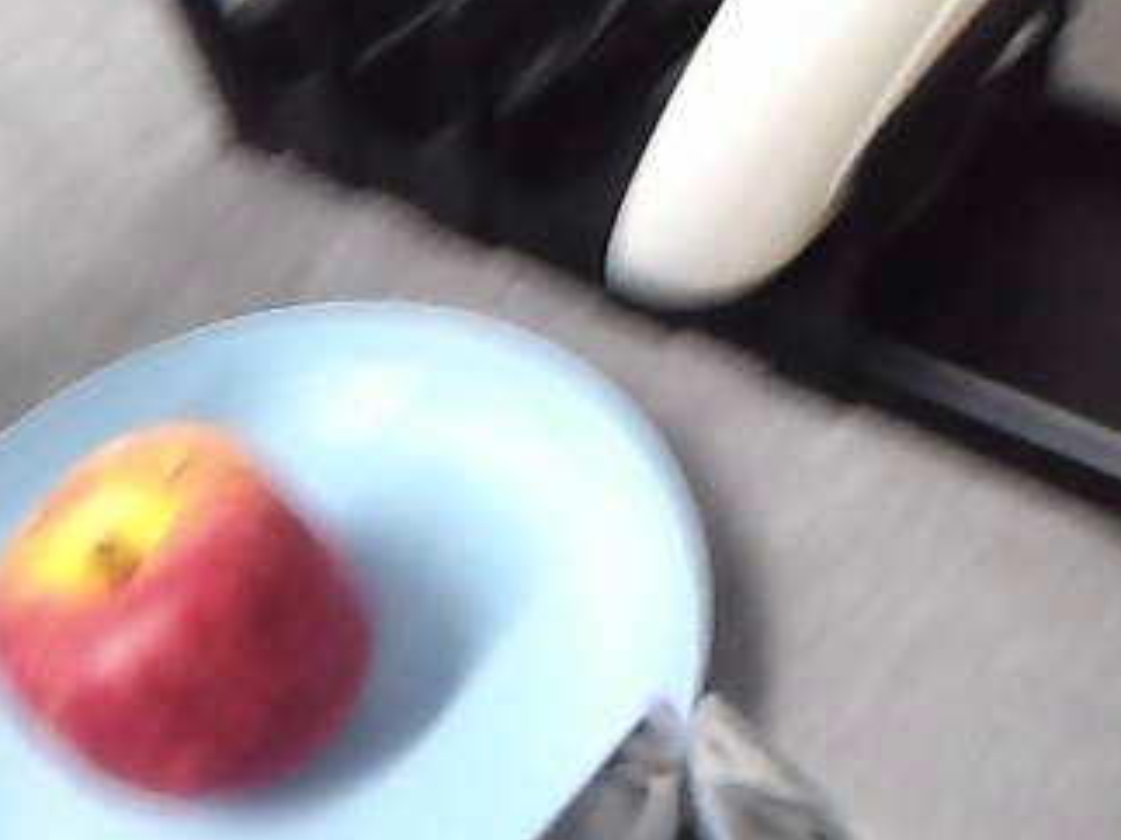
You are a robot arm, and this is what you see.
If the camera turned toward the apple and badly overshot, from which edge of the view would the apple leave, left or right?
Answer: right
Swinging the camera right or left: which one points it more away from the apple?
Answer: right
